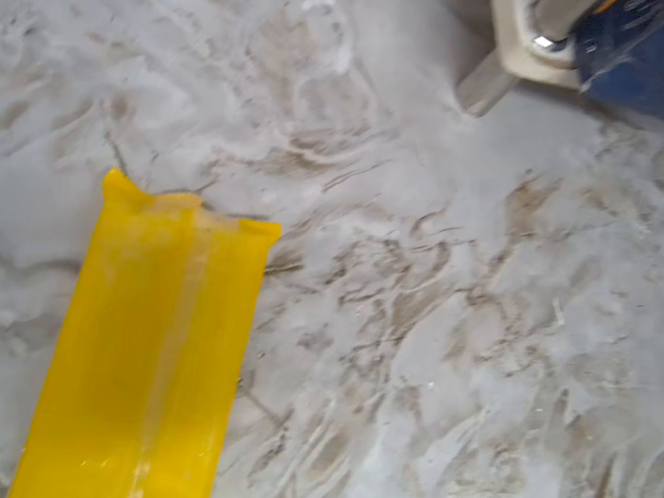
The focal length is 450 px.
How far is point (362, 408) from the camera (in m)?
0.25
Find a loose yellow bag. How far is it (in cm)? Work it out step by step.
Location: (147, 365)
Edges: (33, 413), (218, 460)
Size in pixels = √((218 - 33)² + (460 - 413)²) = 191 px
True size ≈ 8.0 cm
Depth = focal length · true size / size in pixels = 450 · 8.0 / 191 = 18.8 cm
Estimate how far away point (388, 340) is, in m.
0.27
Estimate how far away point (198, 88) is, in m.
0.27
